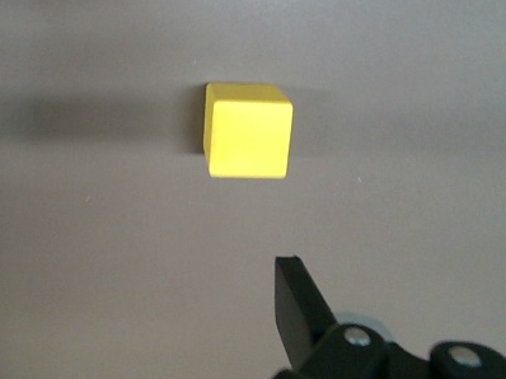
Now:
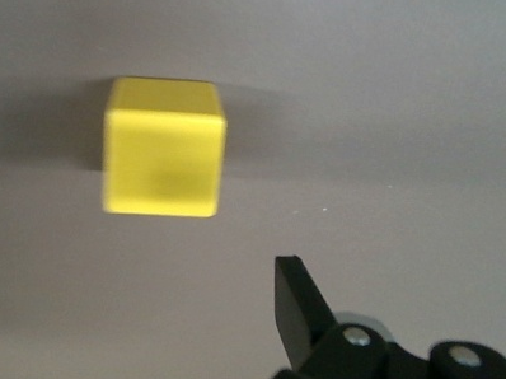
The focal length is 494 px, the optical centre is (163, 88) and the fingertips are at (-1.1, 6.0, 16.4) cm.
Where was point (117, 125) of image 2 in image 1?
[217, 110]
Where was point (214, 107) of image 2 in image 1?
[284, 98]
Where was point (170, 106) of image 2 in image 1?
[254, 98]
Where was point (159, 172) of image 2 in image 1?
[248, 144]
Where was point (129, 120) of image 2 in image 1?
[226, 106]
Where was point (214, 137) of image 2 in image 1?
[288, 118]
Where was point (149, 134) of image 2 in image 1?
[241, 116]
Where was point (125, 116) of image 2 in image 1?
[223, 104]
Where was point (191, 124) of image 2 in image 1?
[271, 108]
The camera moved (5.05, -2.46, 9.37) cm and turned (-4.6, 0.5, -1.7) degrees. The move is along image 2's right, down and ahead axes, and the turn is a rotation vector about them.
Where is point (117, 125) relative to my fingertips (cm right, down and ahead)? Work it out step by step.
Same point in image 1: (217, 110)
Lens distortion: small
Without the rotation = (217, 110) rotated by (4.6, -0.5, 1.7) degrees = (213, 72)
Shift in x = 213 − 117 = 96 px
Pixels from centre = 213 − 163 = 50 px
Depth = (focal length × move right − pixels from centre × move ahead) ÷ shift = (494 × 5.05 − 50 × 9.37) ÷ 96 = (2494.7 − 468.5) ÷ 96 = 2026.2 ÷ 96 = 21.1 cm
Right of the camera = (x − centre x) × depth ÷ focal length = (117 − 163) × 21.1 ÷ 494 = -2.0 cm
Down from the camera = (y − centre y) × depth ÷ focal length = (125 − 88) × 21.1 ÷ 494 = 1.6 cm
From the fingertips = (right, down, depth) − fingertips = (-2.0, 1.6, 21.1) − (-1.1, 6.0, 16.4) = (-0.9, -4.4, 4.7) cm
Is that point where the fingertips would close? no
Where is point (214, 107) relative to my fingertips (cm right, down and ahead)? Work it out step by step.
Same point in image 1: (284, 98)
Lens distortion: small
Without the rotation = (284, 98) rotated by (4.6, -0.5, 1.7) degrees = (280, 62)
Shift in x = 280 − 214 = 66 px
Pixels from centre = 280 − 163 = 117 px
Depth = (focal length × move right − pixels from centre × move ahead) ÷ shift = (494 × 5.05 − 117 × 9.37) ÷ 66 = (2494.7 − 1096.29) ÷ 66 = 1398.41 ÷ 66 = 21.2 cm
Right of the camera = (x − centre x) × depth ÷ focal length = (214 − 163) × 21.2 ÷ 494 = 2.2 cm
Down from the camera = (y − centre y) × depth ÷ focal length = (107 − 88) × 21.2 ÷ 494 = 0.8 cm
From the fingertips = (right, down, depth) − fingertips = (2.2, 0.8, 21.2) − (-1.1, 6.0, 16.4) = (3.3, -5.2, 4.8) cm
Is that point where the fingertips would close? no
